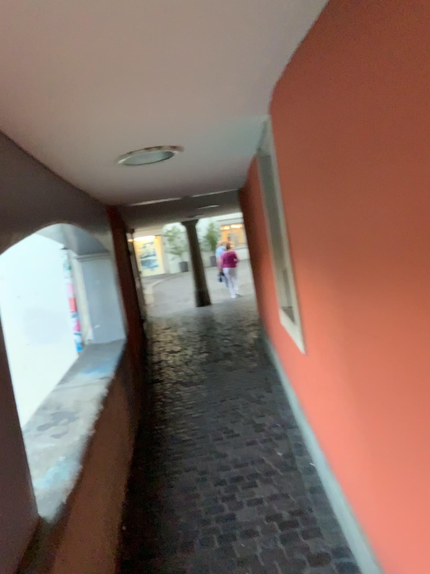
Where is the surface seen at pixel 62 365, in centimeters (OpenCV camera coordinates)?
(-111, 62, 355)

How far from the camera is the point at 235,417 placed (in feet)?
12.5

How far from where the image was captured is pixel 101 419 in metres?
2.60

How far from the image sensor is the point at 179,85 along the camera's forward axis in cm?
167

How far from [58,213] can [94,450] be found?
1.40 m

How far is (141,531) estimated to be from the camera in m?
2.44

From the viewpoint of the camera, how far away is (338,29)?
1.18 metres

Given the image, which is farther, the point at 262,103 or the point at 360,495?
the point at 262,103

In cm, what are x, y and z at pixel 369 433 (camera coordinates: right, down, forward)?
(47, 46, 147)

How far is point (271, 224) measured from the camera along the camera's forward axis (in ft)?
10.0

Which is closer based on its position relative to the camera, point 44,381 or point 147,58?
point 147,58

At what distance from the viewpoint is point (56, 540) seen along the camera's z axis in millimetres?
1564

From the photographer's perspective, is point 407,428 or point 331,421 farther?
point 331,421

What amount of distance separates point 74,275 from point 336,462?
312cm

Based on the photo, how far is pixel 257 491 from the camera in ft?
8.64

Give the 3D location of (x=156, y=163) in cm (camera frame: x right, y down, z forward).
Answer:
(-37, -76, 312)

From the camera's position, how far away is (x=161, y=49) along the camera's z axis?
135 centimetres

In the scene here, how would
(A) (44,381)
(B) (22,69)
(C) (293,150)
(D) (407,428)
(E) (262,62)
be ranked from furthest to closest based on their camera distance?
1. (A) (44,381)
2. (C) (293,150)
3. (E) (262,62)
4. (B) (22,69)
5. (D) (407,428)

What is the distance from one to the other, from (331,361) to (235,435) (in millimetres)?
1871

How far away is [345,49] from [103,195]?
10.5ft

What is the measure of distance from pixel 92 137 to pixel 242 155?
4.79 feet

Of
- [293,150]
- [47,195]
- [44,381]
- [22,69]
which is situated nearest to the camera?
[22,69]

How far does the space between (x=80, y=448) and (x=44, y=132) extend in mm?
1361
